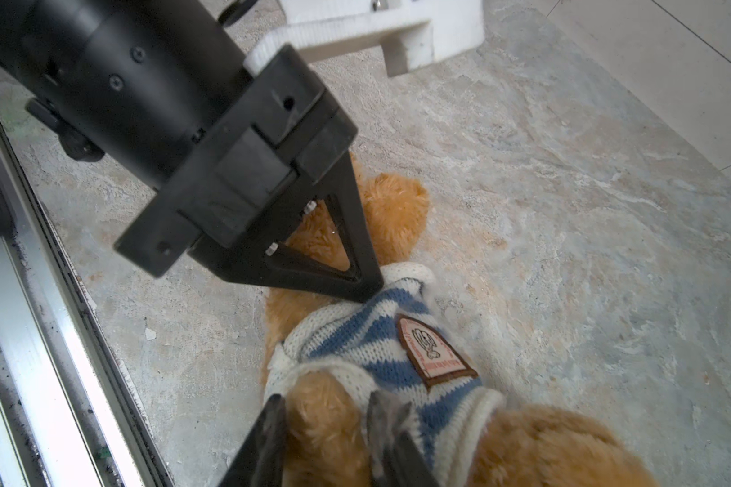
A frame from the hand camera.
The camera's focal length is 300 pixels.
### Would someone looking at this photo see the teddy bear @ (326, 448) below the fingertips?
Yes.

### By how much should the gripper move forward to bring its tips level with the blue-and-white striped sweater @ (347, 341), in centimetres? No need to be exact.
About 4cm.

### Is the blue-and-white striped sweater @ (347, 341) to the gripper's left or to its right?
I'd say right.

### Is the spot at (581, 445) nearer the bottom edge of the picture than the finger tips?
Yes.

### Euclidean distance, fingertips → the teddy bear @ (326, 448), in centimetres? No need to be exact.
It's 1cm.

